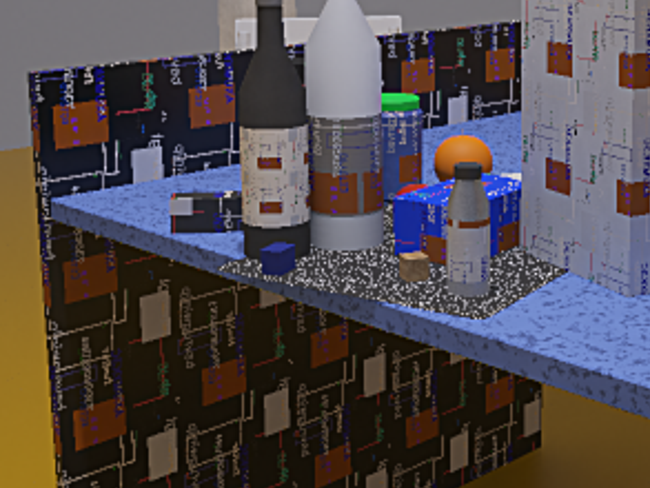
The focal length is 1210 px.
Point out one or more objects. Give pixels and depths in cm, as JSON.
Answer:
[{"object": "box", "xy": [600, 125], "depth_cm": 121.1}, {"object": "bottle", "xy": [273, 140], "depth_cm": 134.2}]

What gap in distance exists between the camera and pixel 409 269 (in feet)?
4.209

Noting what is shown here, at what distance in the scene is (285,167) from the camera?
135.2 cm

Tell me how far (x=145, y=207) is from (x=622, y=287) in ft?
2.294

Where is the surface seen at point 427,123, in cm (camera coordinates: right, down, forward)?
(18.3, -21.7, 217.2)

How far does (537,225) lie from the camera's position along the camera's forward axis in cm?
134.5

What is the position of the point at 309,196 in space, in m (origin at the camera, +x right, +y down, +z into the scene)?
(-0.018, -0.056, 1.429)

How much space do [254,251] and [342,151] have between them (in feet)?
0.493

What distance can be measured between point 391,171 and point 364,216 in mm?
223

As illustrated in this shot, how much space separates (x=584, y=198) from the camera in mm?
1255

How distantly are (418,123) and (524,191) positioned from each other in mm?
295

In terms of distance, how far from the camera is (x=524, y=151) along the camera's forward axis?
1.349 m

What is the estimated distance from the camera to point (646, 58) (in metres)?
1.151

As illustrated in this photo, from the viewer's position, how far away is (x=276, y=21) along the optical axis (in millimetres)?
1332

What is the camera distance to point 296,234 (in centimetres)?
137.8
